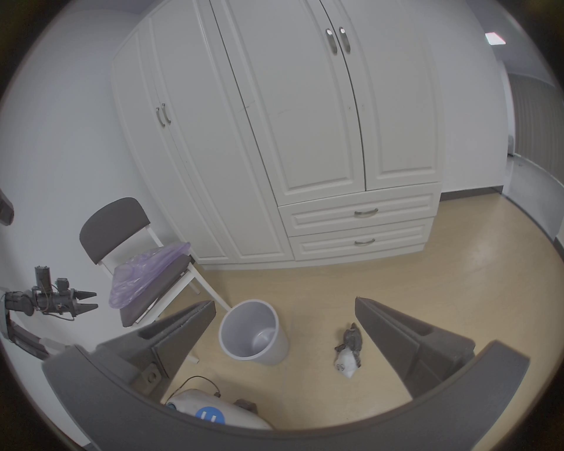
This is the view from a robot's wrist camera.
Compared with the point at (319,170), is the point at (409,268) farther from the camera? Yes or no?
Yes.
what depth is the point at (396,299) at
Use centimetres. Tell me briefly.
Estimated at 57.4 centimeters.
Which is at a greater distance from the camera, the point at (154,243) or the point at (213,133)? Tell me briefly.
The point at (154,243) is farther.
Let me check the distance from the point at (154,243) to the point at (196,111). Use centimetres. Tell me briefly.
I'd say 101.0 centimeters.
Work out how far the point at (359,208) is from the camera's viewpoint. Use centimetres. Tell me briefly.
63.7 centimeters from the camera.
